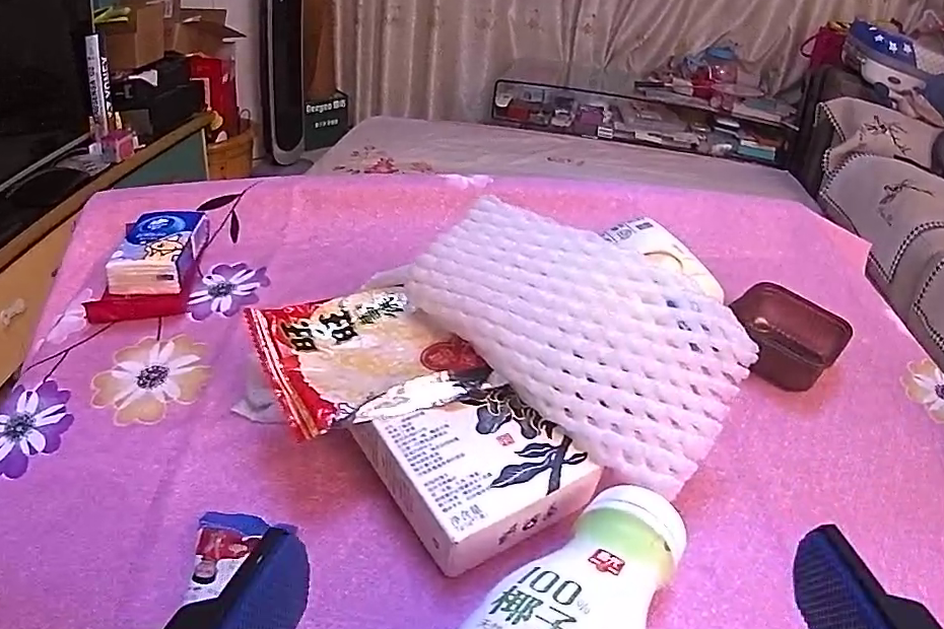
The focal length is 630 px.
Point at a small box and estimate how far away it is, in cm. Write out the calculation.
Location: (478, 477)
Edge pixels: (452, 404), (521, 541)
Size in pixels = sqrt((521 - 452)**2 + (541 - 404)**2) = 153 px
True size ~ 6.1 cm
Depth = focal length * true size / size in pixels = 630 * 6.1 / 153 = 25.1 cm
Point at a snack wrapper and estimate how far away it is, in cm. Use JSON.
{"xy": [337, 353], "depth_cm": 25.7}
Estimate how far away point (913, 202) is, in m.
1.519
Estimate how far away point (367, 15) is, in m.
2.446
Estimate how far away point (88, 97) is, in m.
1.444
